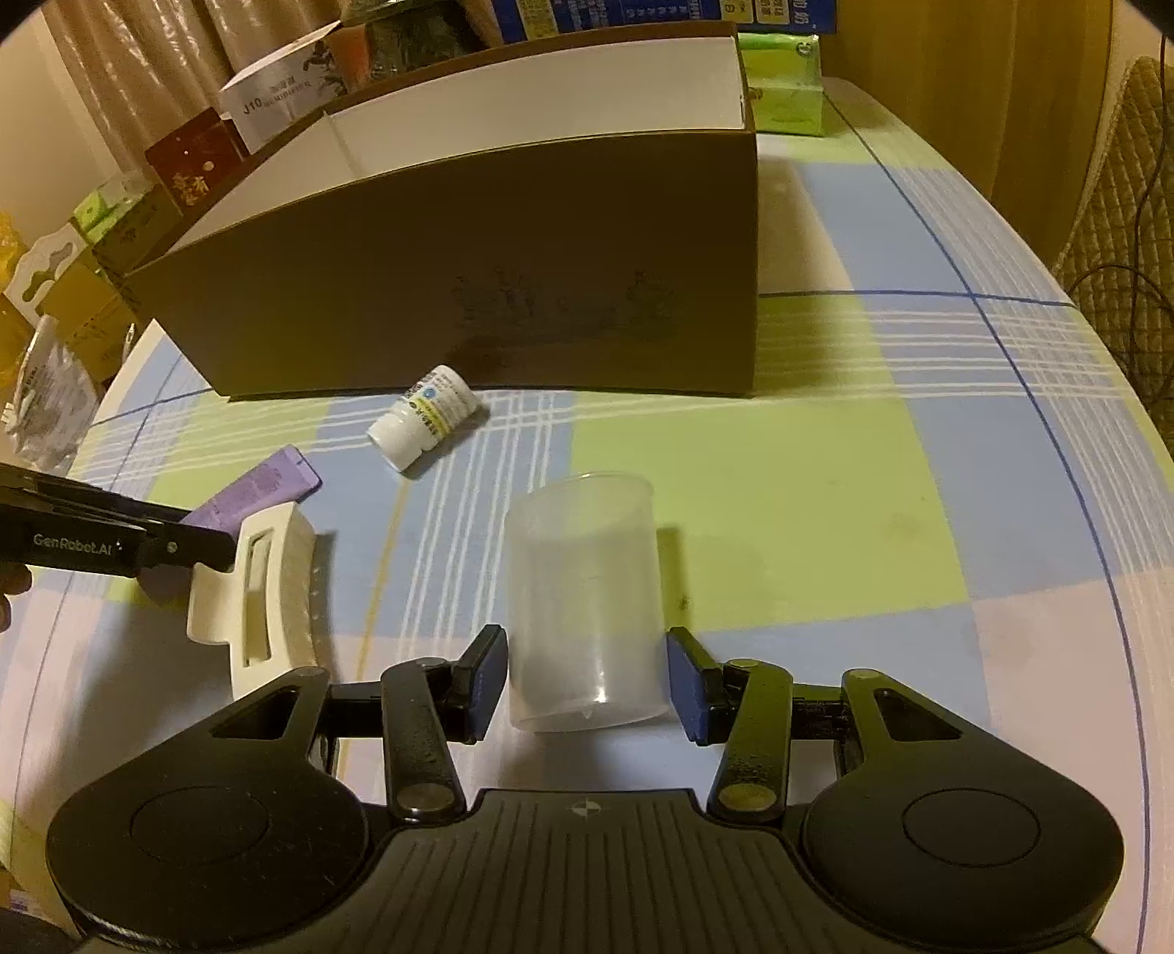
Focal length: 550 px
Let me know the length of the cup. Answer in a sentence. It's 6.5 cm long.
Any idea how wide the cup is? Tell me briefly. Maybe 3.9 cm.
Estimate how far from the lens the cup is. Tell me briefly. 13.0 cm.
